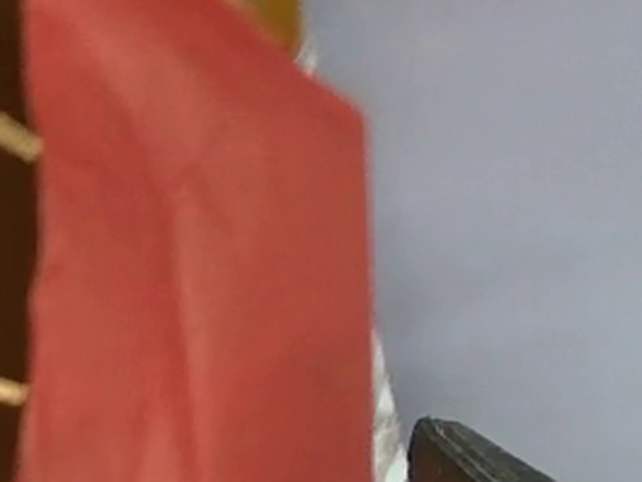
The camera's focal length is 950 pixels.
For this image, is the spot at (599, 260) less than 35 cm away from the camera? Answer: no
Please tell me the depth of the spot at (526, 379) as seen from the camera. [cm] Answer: 81.9 cm
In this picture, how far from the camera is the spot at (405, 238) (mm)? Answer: 838 mm
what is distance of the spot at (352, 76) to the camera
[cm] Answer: 83.2 cm
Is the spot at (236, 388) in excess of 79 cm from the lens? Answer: no
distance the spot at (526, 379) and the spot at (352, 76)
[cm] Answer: 29.4 cm
